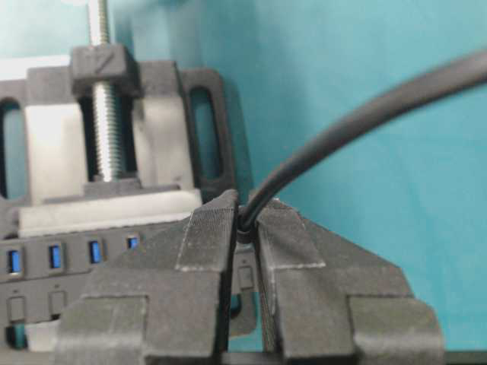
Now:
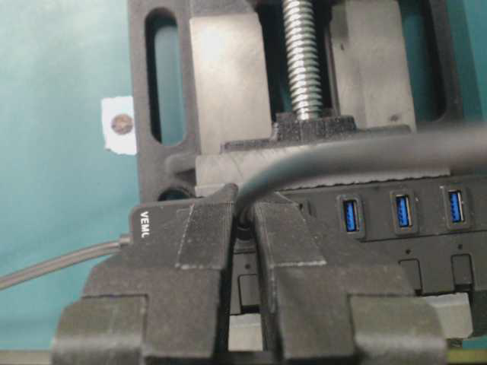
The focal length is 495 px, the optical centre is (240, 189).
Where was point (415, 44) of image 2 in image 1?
[205, 124]
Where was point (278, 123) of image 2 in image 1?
[86, 183]
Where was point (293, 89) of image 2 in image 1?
[98, 159]
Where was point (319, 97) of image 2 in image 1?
[119, 165]
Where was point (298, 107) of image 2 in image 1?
[102, 172]
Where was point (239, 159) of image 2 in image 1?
[53, 210]
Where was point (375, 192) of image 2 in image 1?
[150, 231]
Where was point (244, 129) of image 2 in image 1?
[66, 188]
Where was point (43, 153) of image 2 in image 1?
out of view
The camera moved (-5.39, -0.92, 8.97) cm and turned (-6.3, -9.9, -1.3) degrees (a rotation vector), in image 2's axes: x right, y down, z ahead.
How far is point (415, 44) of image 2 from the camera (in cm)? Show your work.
Match in image 1: (205, 124)
Lens distortion: small
Without the rotation = (205, 124) rotated by (6.3, 9.9, 1.3) degrees = (293, 67)
Parallax in x = 293 − 415 = -122 px
Pixels from centre = 293 − 240 = 53 px
Depth = (focal length × move right − pixels from centre × move ahead) ÷ parallax = (495 × (-5.39) − 53 × 8.97) ÷ (-122) = (-2668.05 − 475.41) ÷ (-122) = -3143.46 ÷ (-122) = 25.8 cm
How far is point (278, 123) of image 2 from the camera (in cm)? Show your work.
Match in image 1: (86, 183)
Lens distortion: small
Without the rotation = (86, 183) rotated by (6.3, 9.9, 1.3) degrees = (176, 127)
Parallax in x = 176 − 278 = -102 px
Pixels from centre = 176 − 240 = -64 px
Depth = (focal length × move right − pixels from centre × move ahead) ÷ parallax = (495 × (-5.39) − (-64) × 8.97) ÷ (-102) = (-2668.05 − (-574.08)) ÷ (-102) = -2093.97 ÷ (-102) = 20.5 cm
